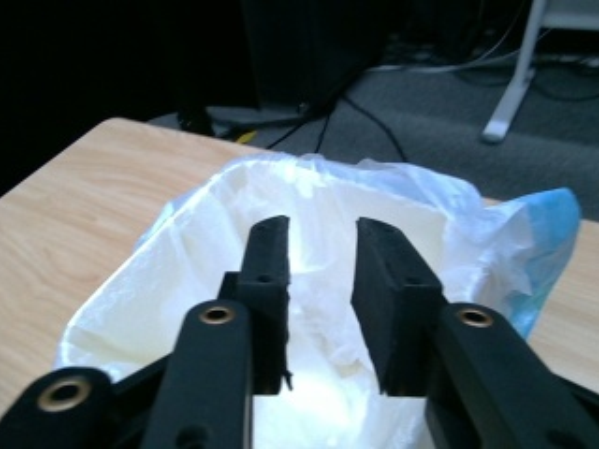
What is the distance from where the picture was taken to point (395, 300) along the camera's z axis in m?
0.07

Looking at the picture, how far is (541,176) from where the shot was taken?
4.267 ft

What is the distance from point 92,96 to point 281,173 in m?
1.12

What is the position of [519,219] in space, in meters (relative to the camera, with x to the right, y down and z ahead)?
(0.089, -0.002, 0.167)

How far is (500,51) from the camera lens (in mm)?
1714

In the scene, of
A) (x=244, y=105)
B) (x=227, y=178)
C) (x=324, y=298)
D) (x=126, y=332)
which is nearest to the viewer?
(x=126, y=332)

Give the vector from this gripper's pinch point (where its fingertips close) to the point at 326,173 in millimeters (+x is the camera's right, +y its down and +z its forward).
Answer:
(10, -35, 118)

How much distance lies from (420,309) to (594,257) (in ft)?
1.10

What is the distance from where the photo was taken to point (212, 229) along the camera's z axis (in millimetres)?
243

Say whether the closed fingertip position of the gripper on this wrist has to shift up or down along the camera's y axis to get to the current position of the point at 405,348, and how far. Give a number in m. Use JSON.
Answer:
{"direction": "down", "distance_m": 0.017}

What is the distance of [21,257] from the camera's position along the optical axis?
444 mm

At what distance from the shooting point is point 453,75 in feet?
5.83

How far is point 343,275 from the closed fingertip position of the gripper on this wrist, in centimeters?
15.3

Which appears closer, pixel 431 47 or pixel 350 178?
pixel 350 178

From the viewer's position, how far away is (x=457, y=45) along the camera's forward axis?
5.743 feet

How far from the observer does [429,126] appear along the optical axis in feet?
5.13

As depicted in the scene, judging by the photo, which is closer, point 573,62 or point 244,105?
point 244,105

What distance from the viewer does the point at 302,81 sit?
1.53 meters

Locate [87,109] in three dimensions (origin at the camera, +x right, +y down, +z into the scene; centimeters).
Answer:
(-60.7, -32.9, 113.9)

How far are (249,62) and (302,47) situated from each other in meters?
0.19

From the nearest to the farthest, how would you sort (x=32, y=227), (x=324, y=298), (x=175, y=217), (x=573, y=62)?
1. (x=175, y=217)
2. (x=324, y=298)
3. (x=32, y=227)
4. (x=573, y=62)

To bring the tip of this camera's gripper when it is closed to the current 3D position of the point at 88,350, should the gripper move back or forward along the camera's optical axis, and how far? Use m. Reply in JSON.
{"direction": "forward", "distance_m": 0.072}

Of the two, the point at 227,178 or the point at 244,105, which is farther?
the point at 244,105

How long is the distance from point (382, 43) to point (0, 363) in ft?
6.40

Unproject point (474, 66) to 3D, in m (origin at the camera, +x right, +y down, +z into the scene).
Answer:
(0.763, -0.691, 1.791)

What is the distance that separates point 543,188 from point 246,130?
3.630 feet

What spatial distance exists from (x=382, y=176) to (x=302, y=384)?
0.517ft
